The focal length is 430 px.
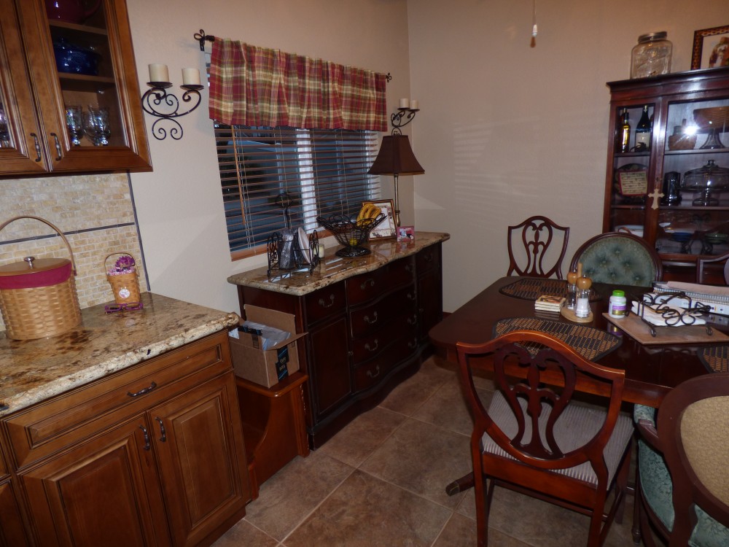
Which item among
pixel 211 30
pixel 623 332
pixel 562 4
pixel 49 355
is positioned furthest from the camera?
pixel 562 4

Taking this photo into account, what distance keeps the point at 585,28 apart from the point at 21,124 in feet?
10.4

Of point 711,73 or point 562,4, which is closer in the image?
point 711,73

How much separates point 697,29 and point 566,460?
2.67 metres

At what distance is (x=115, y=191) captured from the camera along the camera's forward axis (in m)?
1.86

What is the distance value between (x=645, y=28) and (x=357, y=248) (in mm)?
2233

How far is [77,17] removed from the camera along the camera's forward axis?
1454 millimetres

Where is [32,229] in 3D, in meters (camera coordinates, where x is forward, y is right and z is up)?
(1.64, -1.26, 0.17)

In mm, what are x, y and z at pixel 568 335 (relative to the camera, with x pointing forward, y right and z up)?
(1564, 738, -222)

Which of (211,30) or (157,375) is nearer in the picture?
(157,375)

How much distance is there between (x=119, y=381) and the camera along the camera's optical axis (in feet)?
4.34

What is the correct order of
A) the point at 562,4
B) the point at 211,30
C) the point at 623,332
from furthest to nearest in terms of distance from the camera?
1. the point at 562,4
2. the point at 211,30
3. the point at 623,332

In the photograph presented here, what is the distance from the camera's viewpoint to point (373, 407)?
2680 mm

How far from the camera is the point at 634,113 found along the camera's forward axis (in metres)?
2.78

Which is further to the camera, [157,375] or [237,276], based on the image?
[237,276]

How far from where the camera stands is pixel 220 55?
2123mm

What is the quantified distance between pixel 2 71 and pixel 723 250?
354 cm

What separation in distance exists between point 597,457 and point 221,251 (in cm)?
190

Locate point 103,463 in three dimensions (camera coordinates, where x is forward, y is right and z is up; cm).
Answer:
(133, -80, -58)

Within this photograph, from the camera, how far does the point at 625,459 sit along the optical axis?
5.43 feet

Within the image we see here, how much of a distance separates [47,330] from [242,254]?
1.09 meters

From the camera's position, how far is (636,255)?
7.43ft

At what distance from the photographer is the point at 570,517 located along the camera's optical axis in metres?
1.80
